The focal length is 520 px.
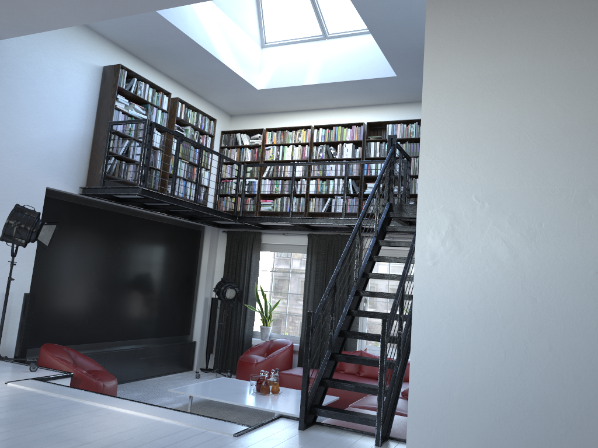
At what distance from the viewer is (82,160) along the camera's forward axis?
21.2 ft

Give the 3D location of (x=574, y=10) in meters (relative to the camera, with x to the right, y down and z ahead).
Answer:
(1.59, -1.11, 2.99)

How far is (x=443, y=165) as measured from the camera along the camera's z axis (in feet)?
10.3

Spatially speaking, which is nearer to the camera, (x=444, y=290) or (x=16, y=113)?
(x=444, y=290)

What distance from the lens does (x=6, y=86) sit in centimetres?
552

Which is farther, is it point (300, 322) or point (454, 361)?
point (300, 322)

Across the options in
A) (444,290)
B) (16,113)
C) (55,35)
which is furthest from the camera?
(55,35)

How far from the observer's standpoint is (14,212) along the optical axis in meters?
4.92

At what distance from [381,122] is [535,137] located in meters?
5.15

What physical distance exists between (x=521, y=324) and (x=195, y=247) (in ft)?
21.9

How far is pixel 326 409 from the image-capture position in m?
3.79

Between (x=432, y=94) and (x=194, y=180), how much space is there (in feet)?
18.0

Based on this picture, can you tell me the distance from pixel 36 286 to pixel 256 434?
3782 millimetres

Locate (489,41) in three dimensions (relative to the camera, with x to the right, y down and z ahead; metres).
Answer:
(1.16, -0.99, 3.17)

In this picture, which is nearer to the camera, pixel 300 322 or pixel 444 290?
pixel 444 290

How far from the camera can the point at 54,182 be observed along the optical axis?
608 centimetres

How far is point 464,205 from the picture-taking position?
305 centimetres

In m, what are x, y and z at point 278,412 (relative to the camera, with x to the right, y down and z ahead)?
(-0.21, 2.15, 5.33)

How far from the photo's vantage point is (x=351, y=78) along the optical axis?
7.50m

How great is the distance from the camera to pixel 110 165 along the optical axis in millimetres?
6541

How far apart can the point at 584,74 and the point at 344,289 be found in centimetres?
550

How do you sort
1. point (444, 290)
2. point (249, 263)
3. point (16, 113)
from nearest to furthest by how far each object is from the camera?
1. point (444, 290)
2. point (16, 113)
3. point (249, 263)

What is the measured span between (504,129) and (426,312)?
1170 mm
